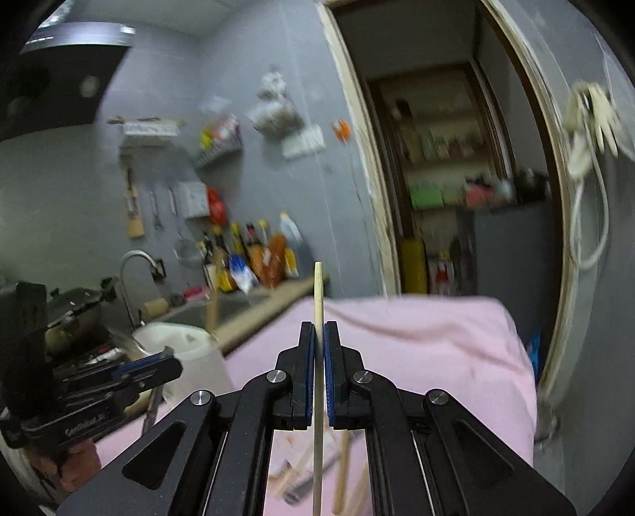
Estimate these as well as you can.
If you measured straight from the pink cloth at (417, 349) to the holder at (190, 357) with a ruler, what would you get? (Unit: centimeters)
31.9 cm
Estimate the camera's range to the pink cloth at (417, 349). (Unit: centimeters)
34.4 cm
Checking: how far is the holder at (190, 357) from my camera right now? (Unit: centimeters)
21.1 cm
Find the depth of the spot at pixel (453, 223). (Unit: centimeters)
175.2 cm
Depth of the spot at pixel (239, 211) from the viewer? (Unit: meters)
1.070 m
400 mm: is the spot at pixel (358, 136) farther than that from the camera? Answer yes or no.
yes
